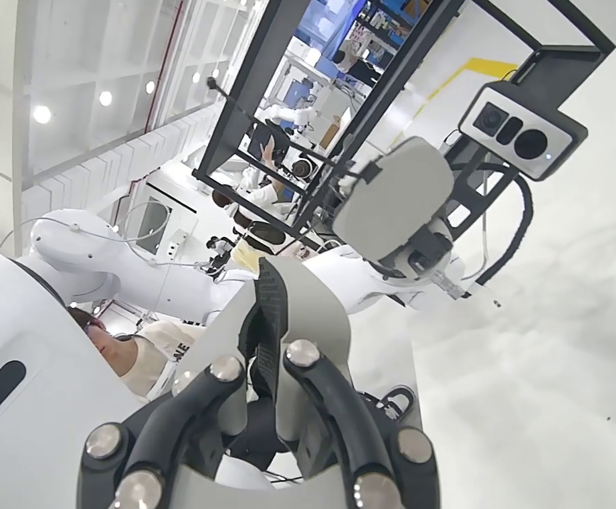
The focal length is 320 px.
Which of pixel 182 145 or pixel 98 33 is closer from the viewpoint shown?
pixel 98 33

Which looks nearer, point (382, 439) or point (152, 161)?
point (382, 439)

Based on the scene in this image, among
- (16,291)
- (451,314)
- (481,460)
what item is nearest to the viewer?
(481,460)

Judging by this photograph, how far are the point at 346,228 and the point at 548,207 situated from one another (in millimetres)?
313

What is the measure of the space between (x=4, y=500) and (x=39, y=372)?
4.53 inches

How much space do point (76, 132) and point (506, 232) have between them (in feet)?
15.654

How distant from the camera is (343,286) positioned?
1.269 ft

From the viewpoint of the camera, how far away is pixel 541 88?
0.858 metres

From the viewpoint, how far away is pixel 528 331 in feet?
1.013

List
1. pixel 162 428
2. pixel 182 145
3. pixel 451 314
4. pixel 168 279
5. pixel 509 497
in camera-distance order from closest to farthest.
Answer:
pixel 162 428 → pixel 509 497 → pixel 451 314 → pixel 168 279 → pixel 182 145

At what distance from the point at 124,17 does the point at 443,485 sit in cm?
486.2

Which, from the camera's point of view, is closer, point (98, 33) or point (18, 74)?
point (18, 74)

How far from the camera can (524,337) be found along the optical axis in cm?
30.9

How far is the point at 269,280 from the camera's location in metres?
0.108

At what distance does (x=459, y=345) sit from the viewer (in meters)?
0.372

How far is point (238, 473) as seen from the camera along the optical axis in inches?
16.68

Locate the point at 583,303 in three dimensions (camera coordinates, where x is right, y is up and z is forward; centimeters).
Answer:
(22.4, -4.1, 27.7)

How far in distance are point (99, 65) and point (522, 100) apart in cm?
468.8

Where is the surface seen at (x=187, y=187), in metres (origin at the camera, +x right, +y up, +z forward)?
(-1.893, 1.010, 4.761)

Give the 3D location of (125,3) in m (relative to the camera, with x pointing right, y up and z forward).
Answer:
(-2.075, 2.863, 3.295)

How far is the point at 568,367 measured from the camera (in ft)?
0.856

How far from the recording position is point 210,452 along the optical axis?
2.91 inches

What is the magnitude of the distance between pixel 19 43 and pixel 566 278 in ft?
12.274
